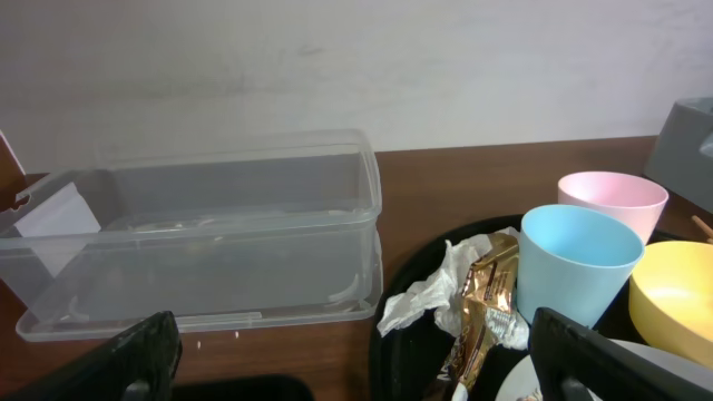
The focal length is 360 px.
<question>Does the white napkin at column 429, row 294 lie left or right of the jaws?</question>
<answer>right</answer>
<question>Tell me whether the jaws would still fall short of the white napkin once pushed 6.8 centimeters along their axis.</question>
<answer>yes</answer>
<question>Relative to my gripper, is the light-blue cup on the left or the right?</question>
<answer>right</answer>
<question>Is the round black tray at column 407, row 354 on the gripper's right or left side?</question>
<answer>right</answer>
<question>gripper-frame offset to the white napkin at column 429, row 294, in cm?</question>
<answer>5.7 centimeters to the right / 12.0 centimeters down / 15.5 centimeters forward</answer>
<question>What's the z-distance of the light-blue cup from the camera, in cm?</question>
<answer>29.5 centimeters</answer>
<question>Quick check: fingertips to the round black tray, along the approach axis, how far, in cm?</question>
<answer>12.5 centimeters</answer>
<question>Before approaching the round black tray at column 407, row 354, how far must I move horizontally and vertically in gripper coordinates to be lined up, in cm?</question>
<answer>3.8 centimeters to the right / 15.4 centimeters down</answer>
